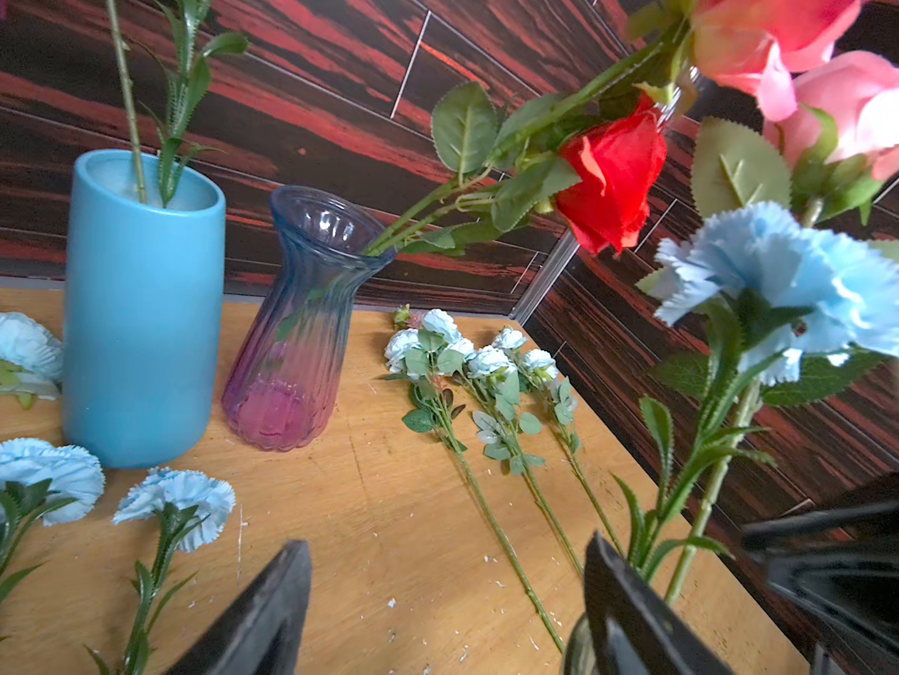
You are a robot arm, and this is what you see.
Input: In 'from the camera, the red rose @ (618, 156) is on the ___ of the purple vase @ (285, 376)', which option is incorrect, left or right?
Output: left
Input: If you counted objects on each side of the photo's vertical midline, which side's count, left or right, would include the purple vase @ (285, 376)?
Output: left
Input: Rejecting the object shown higher in the frame, which of the purple vase @ (285, 376) or the blue vase @ (142, 251) would be chosen?
Output: the purple vase
Input: Trimming one side off the image so that the blue vase @ (142, 251) is cut out, which side goes, the right or left?
Output: left
Input: Which thirds line could the red rose @ (618, 156) reach without crossing the centre of the frame: right or left?
Output: right
Input: If you push the blue vase @ (142, 251) sideways from its left side, as seen from the camera, does it move toward the gripper or away from the gripper?
Output: toward the gripper
